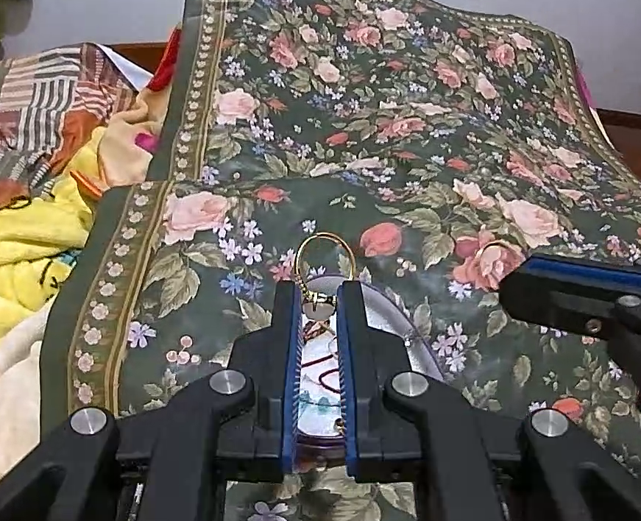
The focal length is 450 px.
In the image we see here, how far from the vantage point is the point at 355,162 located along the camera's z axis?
1.393ft

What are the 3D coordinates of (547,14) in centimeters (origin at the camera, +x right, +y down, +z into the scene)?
(86.8, -89.1, 136.5)

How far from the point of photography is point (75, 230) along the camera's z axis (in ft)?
1.226

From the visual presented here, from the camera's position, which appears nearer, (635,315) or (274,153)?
(635,315)

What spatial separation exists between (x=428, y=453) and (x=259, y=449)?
0.092ft

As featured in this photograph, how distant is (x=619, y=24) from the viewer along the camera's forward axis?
1.387m

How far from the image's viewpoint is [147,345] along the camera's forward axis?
0.782ft

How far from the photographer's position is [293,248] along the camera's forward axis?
30.1 centimetres

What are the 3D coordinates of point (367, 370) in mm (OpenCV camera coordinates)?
(9, 23, 91)

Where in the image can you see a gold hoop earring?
[324,247]

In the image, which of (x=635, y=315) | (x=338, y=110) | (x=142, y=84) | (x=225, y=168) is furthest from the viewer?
(x=142, y=84)

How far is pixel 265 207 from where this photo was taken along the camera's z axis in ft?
1.023

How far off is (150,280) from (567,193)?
43.0cm

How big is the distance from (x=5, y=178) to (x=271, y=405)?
685 millimetres

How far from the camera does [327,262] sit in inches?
11.53

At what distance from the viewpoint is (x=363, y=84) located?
0.578 m

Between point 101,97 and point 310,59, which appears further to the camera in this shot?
point 101,97

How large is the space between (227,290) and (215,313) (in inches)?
0.70
